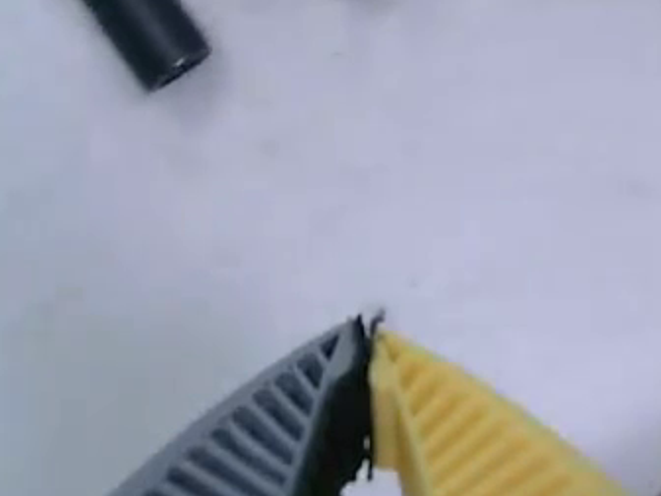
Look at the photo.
1. What's the distance to the black sleeve at [132, 2] from the camera position? Roughly is fine.
about 20 cm
2. What is the Euclidean distance between the surface at [48, 369] and the black sleeve at [132, 2]? Roughly is fine.
about 10 cm
3. At what distance from the camera does the surface at [61, 245] appear? Roughly is fine.
about 24 cm
4. Depth to the surface at [48, 369], please. Roughly is fine.
about 25 cm
